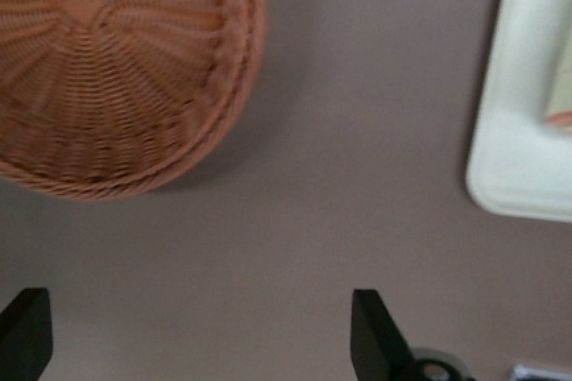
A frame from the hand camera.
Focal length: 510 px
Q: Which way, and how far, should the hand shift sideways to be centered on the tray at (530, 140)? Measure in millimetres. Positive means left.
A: -235
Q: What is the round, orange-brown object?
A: It is a woven basket.
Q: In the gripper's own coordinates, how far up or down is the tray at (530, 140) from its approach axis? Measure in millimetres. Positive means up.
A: 7
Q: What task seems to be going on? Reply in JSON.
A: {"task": "tabletop pick-and-place", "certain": false}
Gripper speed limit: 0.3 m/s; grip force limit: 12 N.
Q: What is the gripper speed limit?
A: The gripper speed limit is 0.3 m/s.
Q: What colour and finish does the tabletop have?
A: Plain greyish-brown, no bold pattern
